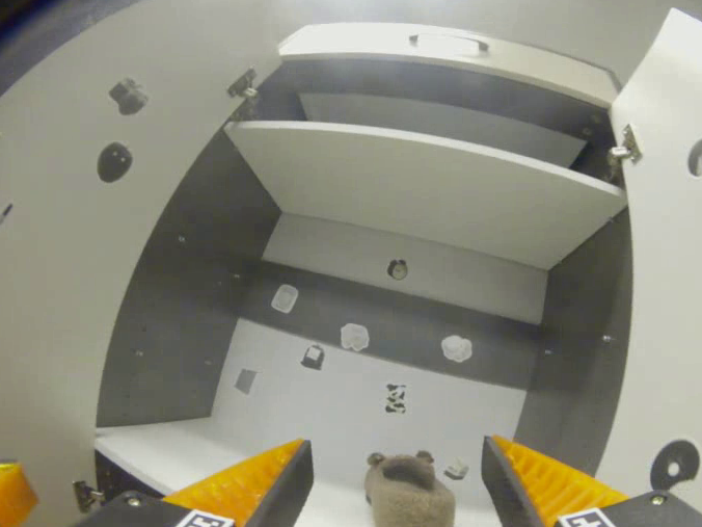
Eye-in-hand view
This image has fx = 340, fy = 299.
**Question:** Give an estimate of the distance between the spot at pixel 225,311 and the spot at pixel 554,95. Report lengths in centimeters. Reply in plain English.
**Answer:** As the crow flies, the spot at pixel 225,311 to the spot at pixel 554,95 is 60.4 cm.

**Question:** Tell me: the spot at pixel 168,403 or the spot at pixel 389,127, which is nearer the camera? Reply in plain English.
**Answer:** Between the spot at pixel 168,403 and the spot at pixel 389,127, the lens is nearest to the spot at pixel 168,403.

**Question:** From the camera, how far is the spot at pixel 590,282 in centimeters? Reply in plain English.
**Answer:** In camera coordinates, the spot at pixel 590,282 has a depth of 32.3 cm.

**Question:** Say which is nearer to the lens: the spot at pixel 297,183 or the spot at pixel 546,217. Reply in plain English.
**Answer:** In the comparison between the spot at pixel 297,183 and the spot at pixel 546,217, the closer to the camera is the spot at pixel 546,217.

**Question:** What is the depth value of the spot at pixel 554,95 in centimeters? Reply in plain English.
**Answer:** Measured from the camera, the spot at pixel 554,95 is 33.8 cm away.

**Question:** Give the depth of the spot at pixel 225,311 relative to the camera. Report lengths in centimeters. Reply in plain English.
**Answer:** The distance from the camera to the spot at pixel 225,311 comes out to 50.2 cm.

